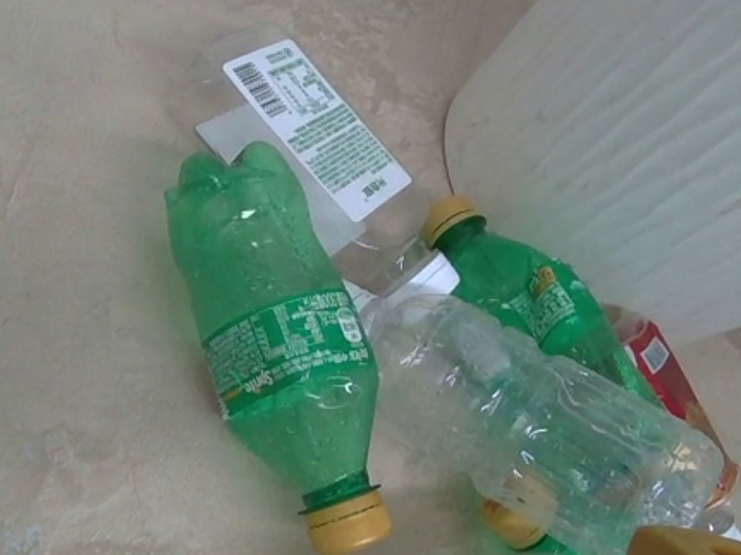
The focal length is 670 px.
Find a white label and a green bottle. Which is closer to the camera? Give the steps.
White label: at (277, 81), depth ≈ 31.0 cm
Green bottle: at (286, 344), depth ≈ 23.4 cm
Compare the depths: 23.4 < 31.0
Closer to the camera: green bottle
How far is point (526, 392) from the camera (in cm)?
24.5
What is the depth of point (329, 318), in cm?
24.2
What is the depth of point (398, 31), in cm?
44.5
